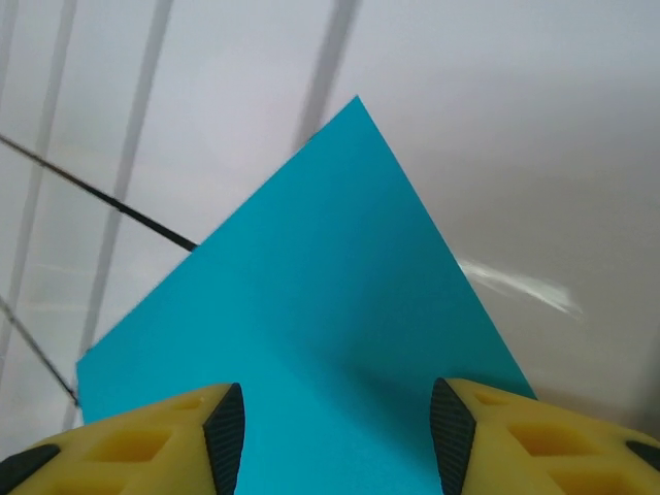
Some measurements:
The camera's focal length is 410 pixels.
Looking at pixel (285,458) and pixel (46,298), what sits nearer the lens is pixel (285,458).
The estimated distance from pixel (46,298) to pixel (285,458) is 18.1 cm.
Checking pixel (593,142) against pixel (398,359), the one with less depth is pixel (593,142).
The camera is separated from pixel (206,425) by 7.0 cm.
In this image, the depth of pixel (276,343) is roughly 12.4 cm.
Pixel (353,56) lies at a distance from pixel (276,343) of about 8.7 cm.
